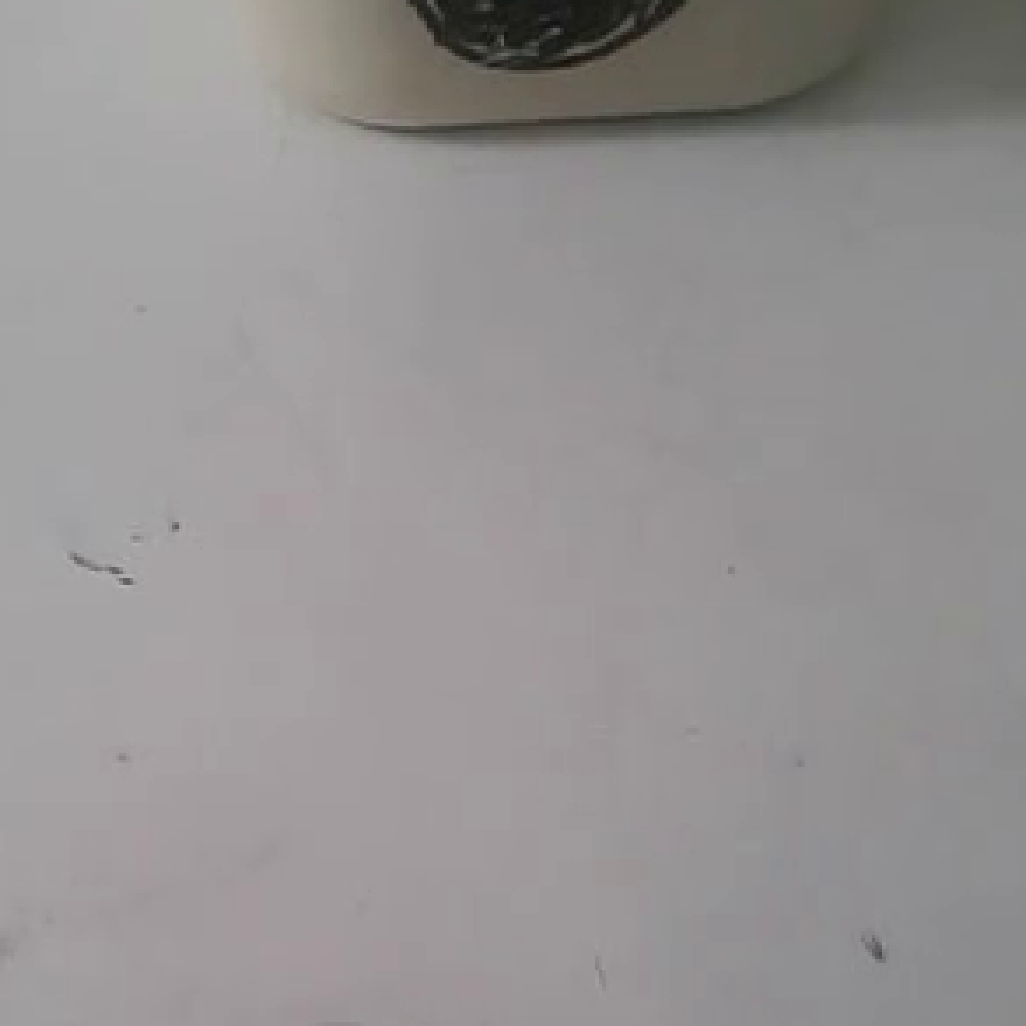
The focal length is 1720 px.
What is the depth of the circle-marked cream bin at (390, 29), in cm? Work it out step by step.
True span ≈ 14.3 cm
Edges: (260, 29), (870, 29)
Span in the image = 870 - 260 = 610 px
Distance = focal length × true span / span in the image = 1720 × 14.3 / 610 = 40.3 cm
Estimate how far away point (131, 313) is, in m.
0.368
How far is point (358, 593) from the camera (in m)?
0.307
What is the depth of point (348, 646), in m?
0.298
